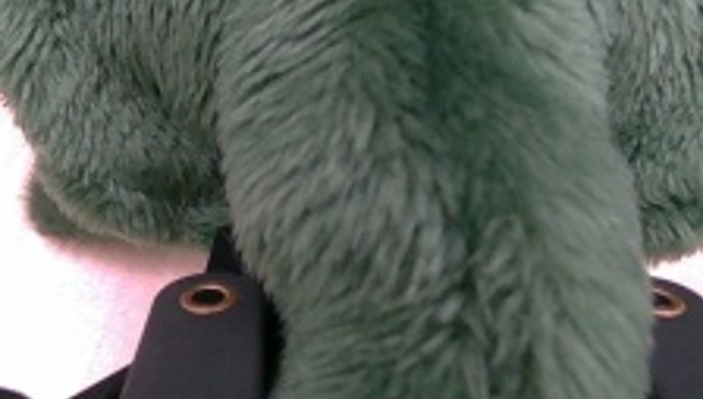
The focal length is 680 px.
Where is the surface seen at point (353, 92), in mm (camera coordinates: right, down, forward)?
(0, -11, 71)

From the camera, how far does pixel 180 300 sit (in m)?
0.081

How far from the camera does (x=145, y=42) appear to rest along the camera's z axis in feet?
0.281

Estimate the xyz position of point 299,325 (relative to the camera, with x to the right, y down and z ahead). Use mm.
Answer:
(-6, 13, 73)

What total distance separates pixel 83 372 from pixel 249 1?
10.0 cm

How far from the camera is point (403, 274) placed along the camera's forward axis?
0.067 m

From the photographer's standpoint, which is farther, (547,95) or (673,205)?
(673,205)

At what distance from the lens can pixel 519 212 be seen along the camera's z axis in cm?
6.6

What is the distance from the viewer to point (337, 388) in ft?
0.217

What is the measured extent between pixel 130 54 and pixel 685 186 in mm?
77

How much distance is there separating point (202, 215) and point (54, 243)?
0.069m

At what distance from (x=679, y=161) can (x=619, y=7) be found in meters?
0.024

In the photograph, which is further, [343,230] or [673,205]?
[673,205]

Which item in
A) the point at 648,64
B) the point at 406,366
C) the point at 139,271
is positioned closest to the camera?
the point at 406,366

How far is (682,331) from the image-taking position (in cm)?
7.8

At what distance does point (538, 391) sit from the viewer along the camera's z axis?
6.3 centimetres

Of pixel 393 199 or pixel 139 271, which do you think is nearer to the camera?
pixel 393 199

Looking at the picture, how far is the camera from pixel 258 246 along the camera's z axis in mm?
77

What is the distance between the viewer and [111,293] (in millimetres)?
150

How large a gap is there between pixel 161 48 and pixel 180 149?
0.58 inches

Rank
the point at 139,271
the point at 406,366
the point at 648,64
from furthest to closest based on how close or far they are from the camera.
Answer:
the point at 139,271, the point at 648,64, the point at 406,366

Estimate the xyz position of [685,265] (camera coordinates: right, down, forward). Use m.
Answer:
(0.078, 0.015, 0.164)

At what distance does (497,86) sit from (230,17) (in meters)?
0.032
